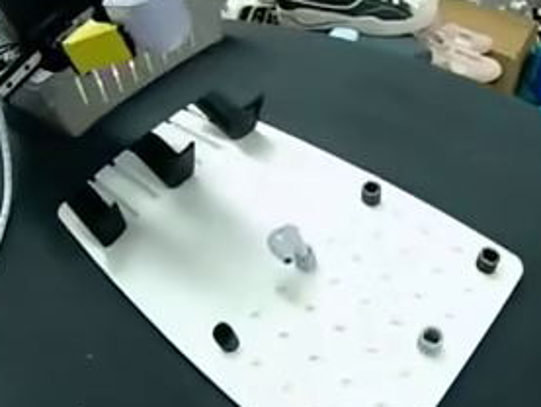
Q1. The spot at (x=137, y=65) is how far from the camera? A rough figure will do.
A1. approx. 42 cm

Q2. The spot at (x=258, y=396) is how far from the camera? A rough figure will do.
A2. approx. 18 cm

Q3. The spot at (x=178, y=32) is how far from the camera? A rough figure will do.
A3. approx. 18 cm

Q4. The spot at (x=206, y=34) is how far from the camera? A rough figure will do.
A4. approx. 47 cm

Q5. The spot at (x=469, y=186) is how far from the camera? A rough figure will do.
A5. approx. 26 cm

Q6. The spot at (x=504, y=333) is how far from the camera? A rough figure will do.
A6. approx. 18 cm

